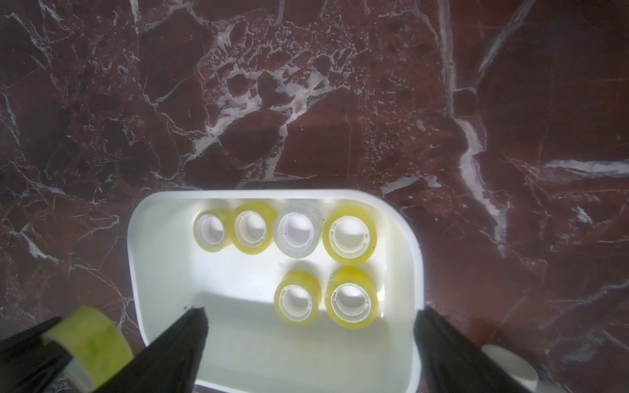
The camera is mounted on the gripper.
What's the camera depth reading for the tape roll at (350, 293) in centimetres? around 22.1 centimetres
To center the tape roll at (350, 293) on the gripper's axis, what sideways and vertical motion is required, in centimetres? right: 4.0 centimetres and down: 9.4 centimetres
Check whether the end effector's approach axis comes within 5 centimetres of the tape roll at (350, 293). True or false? false
